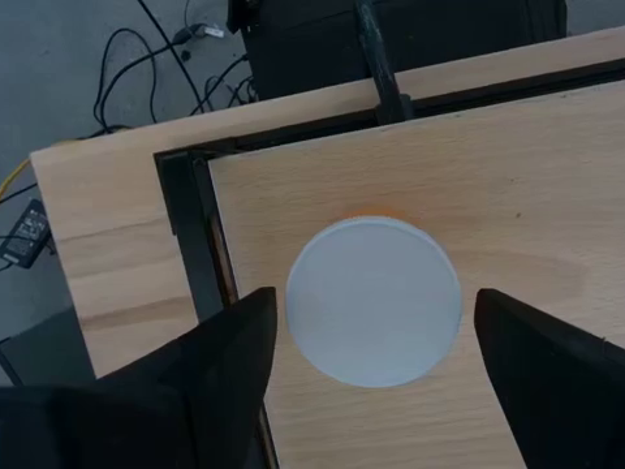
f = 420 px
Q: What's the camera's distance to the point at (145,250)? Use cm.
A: I'd estimate 34.4cm.
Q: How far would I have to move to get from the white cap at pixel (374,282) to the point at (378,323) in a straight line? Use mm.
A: It comes to 10mm.
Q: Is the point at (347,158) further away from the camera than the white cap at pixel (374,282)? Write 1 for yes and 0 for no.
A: 1
